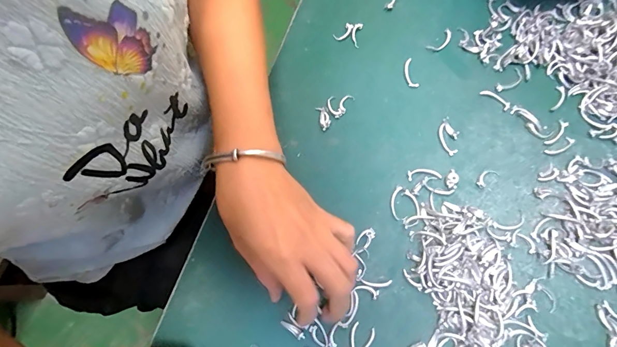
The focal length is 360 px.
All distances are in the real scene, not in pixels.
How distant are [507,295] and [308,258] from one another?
174 mm

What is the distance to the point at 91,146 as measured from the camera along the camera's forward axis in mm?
211

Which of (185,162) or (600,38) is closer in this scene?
(185,162)

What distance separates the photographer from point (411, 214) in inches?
12.39

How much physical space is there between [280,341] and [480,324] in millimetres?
158

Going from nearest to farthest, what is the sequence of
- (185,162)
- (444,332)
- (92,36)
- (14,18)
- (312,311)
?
(14,18) → (92,36) → (312,311) → (444,332) → (185,162)

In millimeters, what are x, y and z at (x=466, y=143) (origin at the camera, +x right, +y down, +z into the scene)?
(148, -28, 336)

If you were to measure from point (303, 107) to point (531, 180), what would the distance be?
8.60 inches

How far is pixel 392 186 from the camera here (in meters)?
0.321

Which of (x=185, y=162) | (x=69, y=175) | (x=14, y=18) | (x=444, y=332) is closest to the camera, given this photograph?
(x=14, y=18)

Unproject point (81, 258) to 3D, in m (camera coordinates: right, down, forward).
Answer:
(-0.222, 0.083, 0.352)

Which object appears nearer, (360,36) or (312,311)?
(312,311)

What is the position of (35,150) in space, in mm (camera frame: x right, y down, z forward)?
(-140, -12, 185)

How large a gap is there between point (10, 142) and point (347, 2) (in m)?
0.324

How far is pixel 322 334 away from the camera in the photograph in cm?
28.5

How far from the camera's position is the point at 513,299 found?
29.1cm

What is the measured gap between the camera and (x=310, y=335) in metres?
0.284

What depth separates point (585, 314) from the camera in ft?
0.961

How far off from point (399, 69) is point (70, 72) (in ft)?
0.908

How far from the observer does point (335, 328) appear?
285mm

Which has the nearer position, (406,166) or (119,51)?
(119,51)

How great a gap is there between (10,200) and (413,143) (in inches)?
11.71

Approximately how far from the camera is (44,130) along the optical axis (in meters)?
0.185
